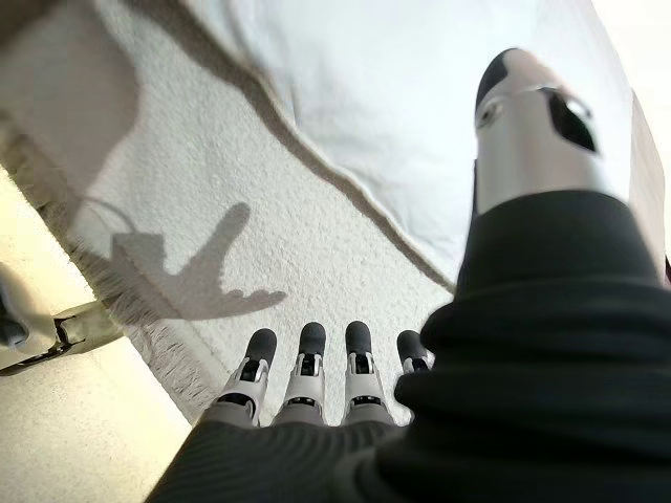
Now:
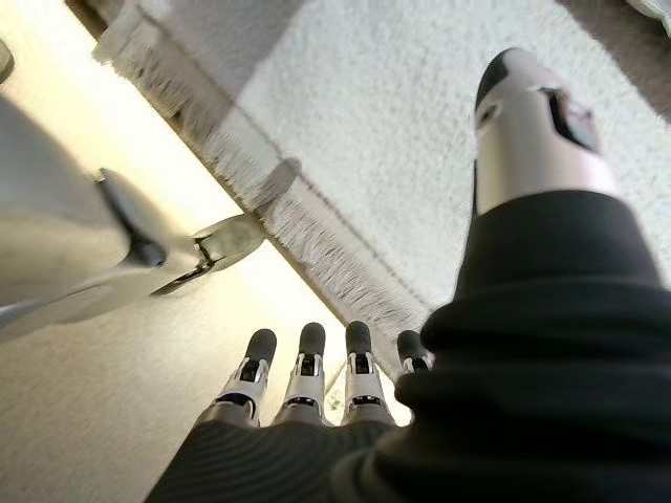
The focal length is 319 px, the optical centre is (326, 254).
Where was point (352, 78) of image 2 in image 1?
[194, 205]
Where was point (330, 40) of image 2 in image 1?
[178, 174]
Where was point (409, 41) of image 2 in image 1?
[241, 188]
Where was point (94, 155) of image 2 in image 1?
out of view
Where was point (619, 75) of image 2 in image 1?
[390, 239]
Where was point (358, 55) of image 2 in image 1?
[200, 189]
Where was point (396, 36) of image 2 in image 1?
[231, 182]
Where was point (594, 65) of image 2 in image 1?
[373, 229]
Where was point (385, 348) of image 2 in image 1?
hidden
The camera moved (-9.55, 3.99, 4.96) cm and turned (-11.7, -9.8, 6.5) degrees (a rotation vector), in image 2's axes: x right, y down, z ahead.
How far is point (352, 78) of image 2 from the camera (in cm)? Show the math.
Same point in image 1: (194, 205)
Lens distortion: small
With the camera's turn undone = (194, 205) rotated by (11.7, 9.8, -6.5) degrees = (241, 152)
Shift in x = 241 - 352 = -111 px
Pixels from centre = 241 - 326 = -85 px
Depth = (focal length · move right - pixels from centre · move ahead) / shift = (319 · (-9.55) - (-85) · 4.96) / (-111) = (-3046.45 - (-421.6)) / (-111) = -2624.85 / (-111) = 23.6 cm
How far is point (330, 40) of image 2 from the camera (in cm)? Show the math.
Same point in image 1: (178, 174)
Lens distortion: small
With the camera's turn undone = (178, 174) rotated by (11.7, 9.8, -6.5) degrees = (221, 123)
Shift in x = 221 - 330 = -109 px
Pixels from centre = 221 - 326 = -105 px
Depth = (focal length · move right - pixels from centre · move ahead) / shift = (319 · (-9.55) - (-105) · 4.96) / (-109) = (-3046.45 - (-520.8)) / (-109) = -2525.65 / (-109) = 23.2 cm
